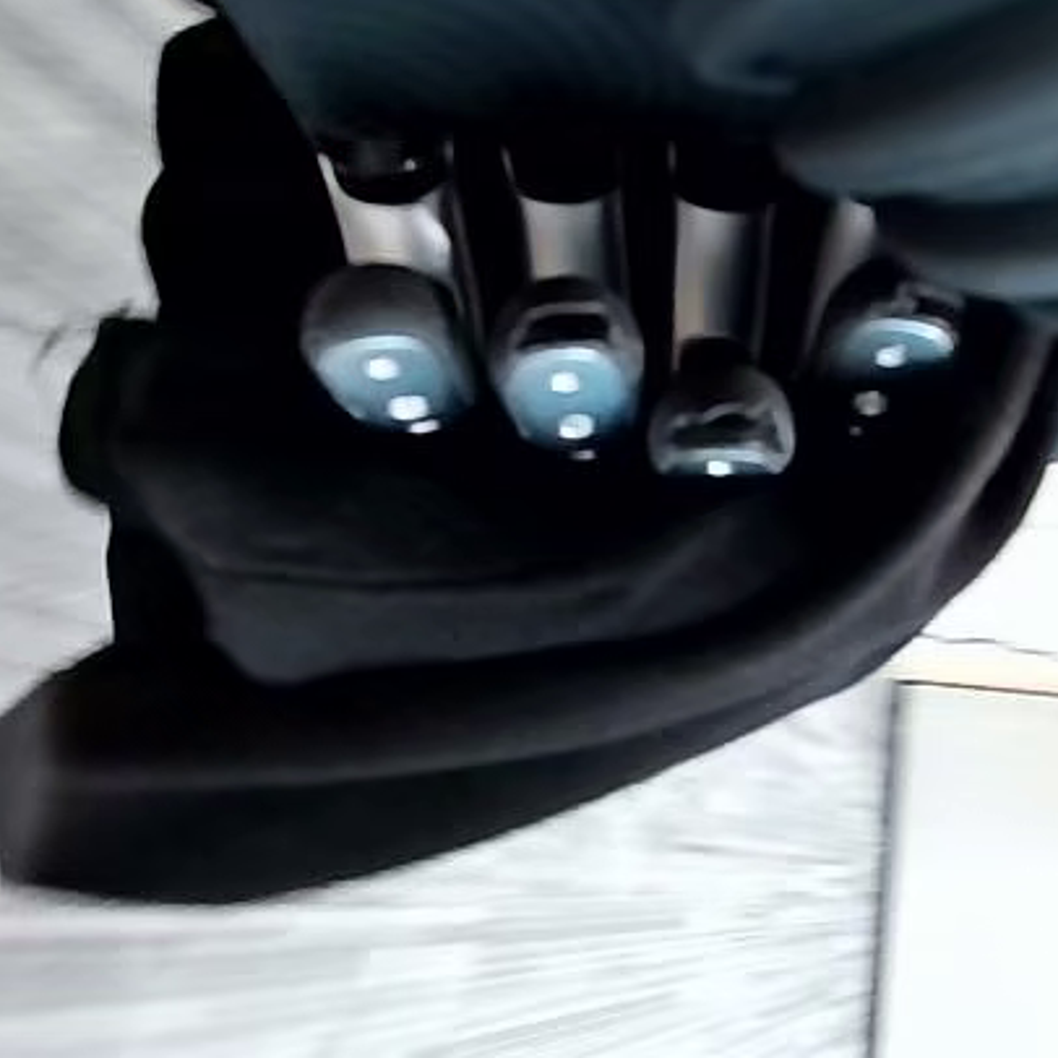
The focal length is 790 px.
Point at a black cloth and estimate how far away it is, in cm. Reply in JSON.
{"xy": [392, 652], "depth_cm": 8.1}
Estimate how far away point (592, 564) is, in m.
0.085
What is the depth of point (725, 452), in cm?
8.3
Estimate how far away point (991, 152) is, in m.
0.061
